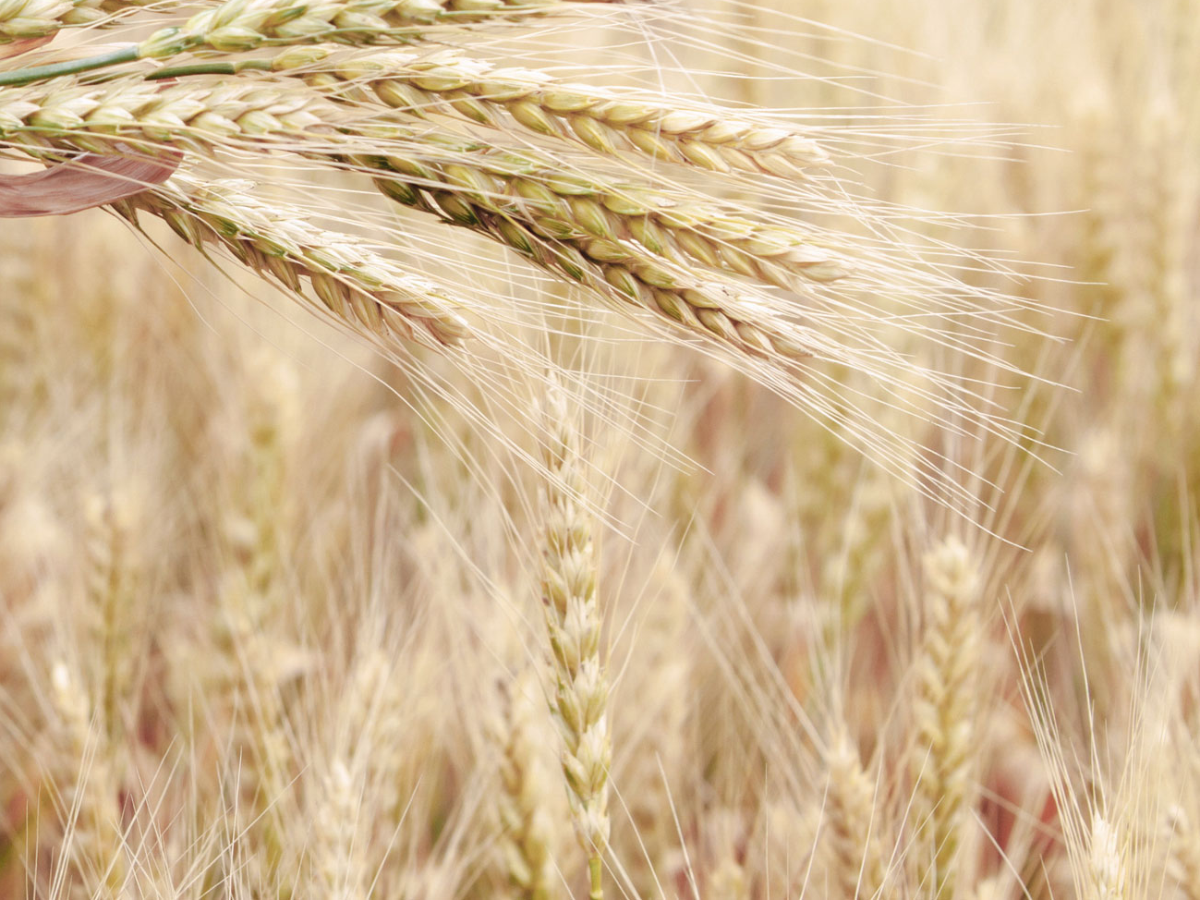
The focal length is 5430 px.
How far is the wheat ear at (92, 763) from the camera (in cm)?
103.6
